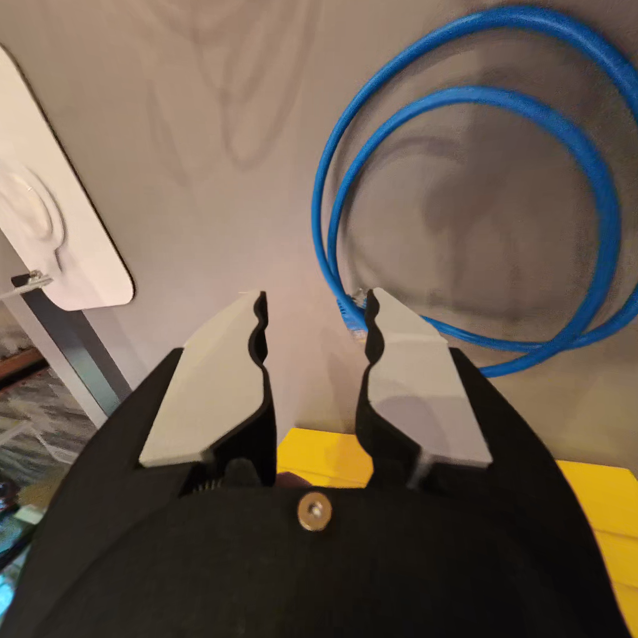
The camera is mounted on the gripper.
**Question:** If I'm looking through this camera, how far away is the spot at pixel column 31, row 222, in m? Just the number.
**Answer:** 0.284

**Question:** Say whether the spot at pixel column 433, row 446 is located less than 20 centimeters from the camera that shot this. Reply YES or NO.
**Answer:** YES

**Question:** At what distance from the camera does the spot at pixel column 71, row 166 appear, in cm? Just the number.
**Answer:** 24.3

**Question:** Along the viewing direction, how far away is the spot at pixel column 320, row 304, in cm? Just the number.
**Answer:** 22.3

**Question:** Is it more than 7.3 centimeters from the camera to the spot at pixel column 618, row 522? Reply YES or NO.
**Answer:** YES

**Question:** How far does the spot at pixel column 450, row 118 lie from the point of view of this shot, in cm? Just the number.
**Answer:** 14.3

